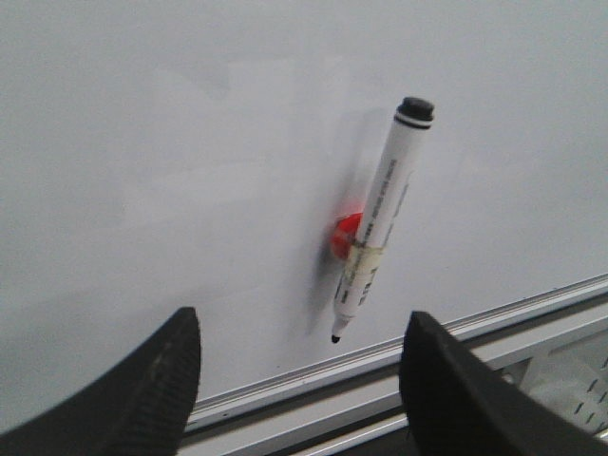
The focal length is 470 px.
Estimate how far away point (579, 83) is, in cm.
24.7
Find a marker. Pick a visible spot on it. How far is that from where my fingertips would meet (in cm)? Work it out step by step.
Where the fingertips would meet: at (302, 341), depth ≈ 11.6 cm
Marker: at (412, 118), depth ≈ 18.8 cm
Ahead = object depth - fingertip depth = 18.8 - 11.6 = 7.2 cm
Right of the fingertips ≈ 4.4 cm
Down from the fingertips ≈ -6.9 cm
Distance = √(ahead² + right² + down²) = √(7.2² + 4.4² + (-6.9)²) = 10.9 cm
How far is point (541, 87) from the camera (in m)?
0.238
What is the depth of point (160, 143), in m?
0.176
